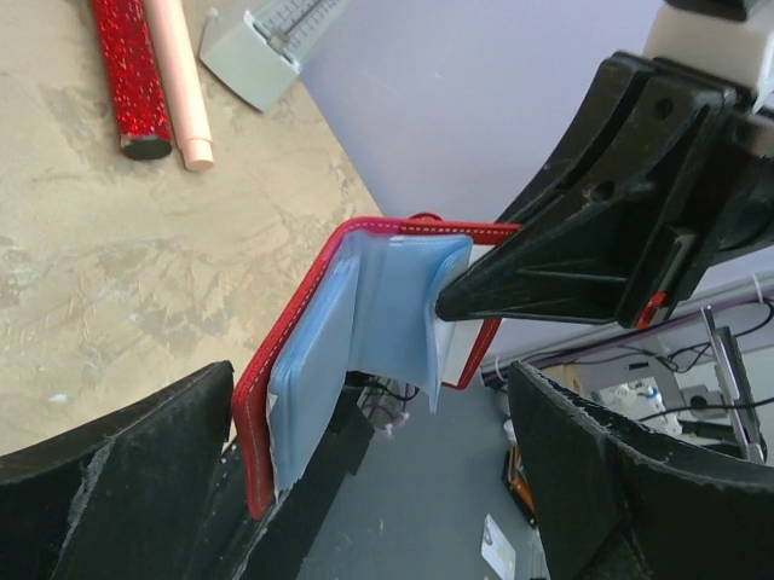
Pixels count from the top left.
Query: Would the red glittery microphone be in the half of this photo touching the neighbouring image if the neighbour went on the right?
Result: No
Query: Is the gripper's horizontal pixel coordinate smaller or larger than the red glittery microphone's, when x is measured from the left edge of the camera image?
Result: Larger
